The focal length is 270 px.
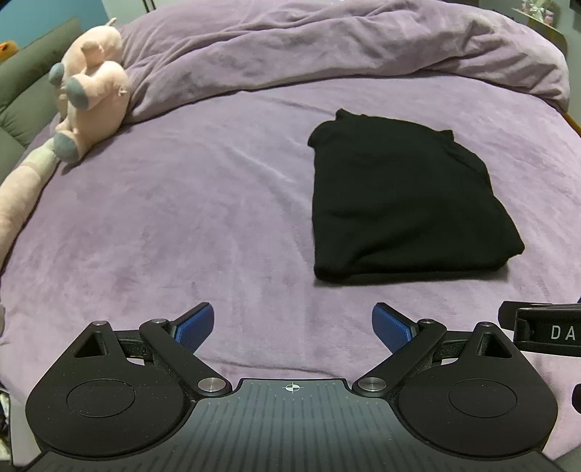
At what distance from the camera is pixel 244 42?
48.2 cm

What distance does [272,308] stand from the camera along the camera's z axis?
237 mm

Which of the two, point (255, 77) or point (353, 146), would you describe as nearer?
point (353, 146)

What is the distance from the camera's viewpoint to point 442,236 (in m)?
0.242

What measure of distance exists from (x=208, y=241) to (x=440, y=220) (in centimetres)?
25.3

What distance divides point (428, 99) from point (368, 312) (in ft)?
1.464

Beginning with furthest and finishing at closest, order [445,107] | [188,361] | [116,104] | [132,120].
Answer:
1. [132,120]
2. [116,104]
3. [445,107]
4. [188,361]

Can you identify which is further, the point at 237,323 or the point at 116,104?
the point at 116,104

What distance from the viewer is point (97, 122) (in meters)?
0.457

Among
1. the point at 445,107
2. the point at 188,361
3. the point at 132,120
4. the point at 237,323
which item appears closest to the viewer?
the point at 188,361

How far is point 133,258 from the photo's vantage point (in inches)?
11.60

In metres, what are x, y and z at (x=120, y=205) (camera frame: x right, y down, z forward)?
(-0.267, -0.053, 0.366)

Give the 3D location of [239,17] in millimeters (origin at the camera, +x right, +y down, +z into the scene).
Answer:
(-150, -660, 594)

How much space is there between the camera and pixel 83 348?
67mm

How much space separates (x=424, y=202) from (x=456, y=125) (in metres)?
0.232

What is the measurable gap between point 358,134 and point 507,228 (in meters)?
0.238

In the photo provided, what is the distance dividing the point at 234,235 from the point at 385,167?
0.198 m

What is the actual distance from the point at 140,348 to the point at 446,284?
0.247 metres

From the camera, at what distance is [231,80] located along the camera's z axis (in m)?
0.507

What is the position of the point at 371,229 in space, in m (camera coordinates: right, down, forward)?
(0.081, -0.010, 0.261)

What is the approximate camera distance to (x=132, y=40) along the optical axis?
53.9 centimetres

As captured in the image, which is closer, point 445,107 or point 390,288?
point 390,288

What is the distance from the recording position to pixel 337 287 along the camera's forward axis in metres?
0.243
